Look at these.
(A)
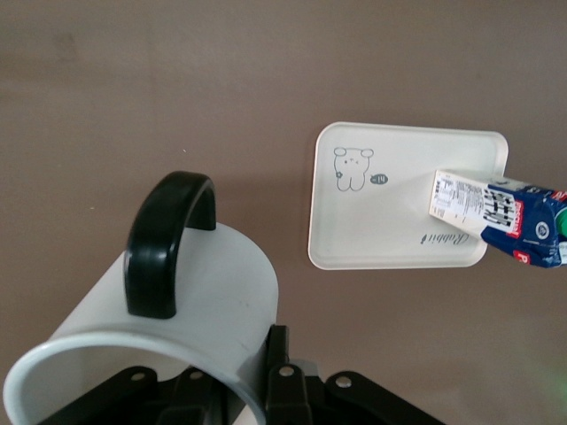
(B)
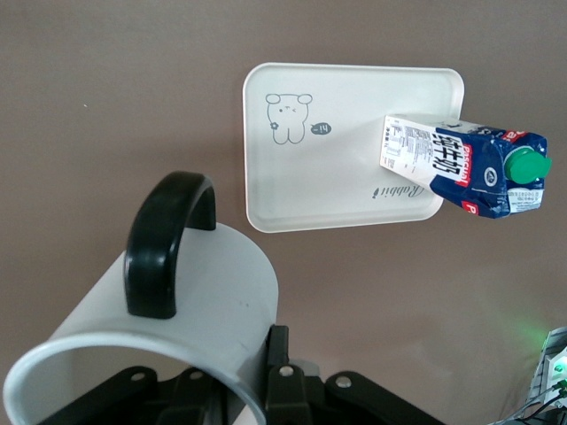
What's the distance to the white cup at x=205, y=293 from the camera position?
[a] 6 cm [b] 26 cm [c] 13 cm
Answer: c
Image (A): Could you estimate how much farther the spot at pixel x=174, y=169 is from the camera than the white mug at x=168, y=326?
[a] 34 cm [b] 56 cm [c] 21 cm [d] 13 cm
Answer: a
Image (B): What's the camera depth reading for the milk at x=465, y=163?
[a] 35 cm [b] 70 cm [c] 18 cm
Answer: a
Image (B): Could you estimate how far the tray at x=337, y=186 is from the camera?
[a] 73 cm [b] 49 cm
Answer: b
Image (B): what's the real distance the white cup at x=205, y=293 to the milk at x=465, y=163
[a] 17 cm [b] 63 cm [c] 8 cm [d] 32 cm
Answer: d
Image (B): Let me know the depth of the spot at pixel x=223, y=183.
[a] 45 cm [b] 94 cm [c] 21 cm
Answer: a
